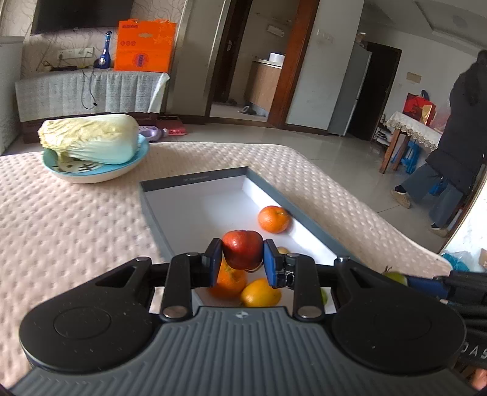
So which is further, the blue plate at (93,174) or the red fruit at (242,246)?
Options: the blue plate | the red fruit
the blue plate
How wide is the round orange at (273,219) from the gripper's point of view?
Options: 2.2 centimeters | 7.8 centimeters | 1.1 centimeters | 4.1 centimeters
4.1 centimeters
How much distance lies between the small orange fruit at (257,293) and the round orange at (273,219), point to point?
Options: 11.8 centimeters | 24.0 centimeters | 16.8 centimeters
11.8 centimeters
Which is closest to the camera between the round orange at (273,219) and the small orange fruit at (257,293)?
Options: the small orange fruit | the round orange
the small orange fruit
